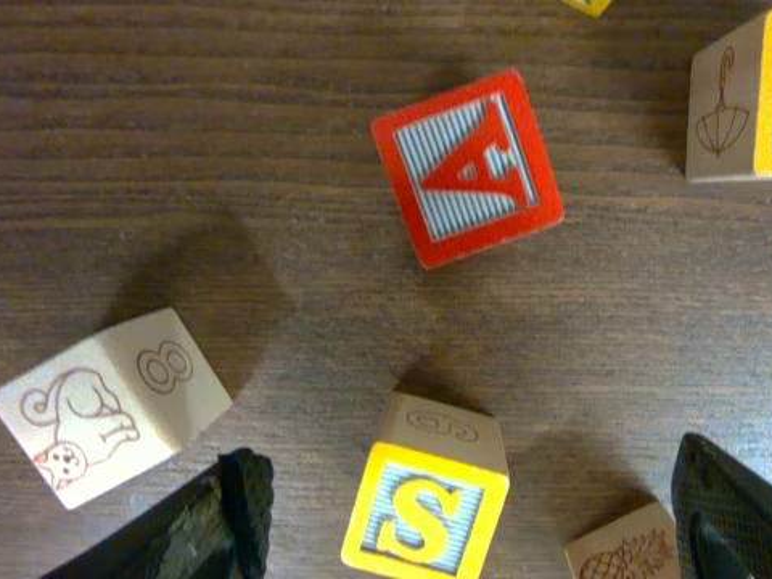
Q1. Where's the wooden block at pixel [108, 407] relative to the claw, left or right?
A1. Left

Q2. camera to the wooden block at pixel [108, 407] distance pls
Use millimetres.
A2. Roughly 112 mm

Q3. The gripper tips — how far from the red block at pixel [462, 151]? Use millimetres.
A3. Roughly 61 mm

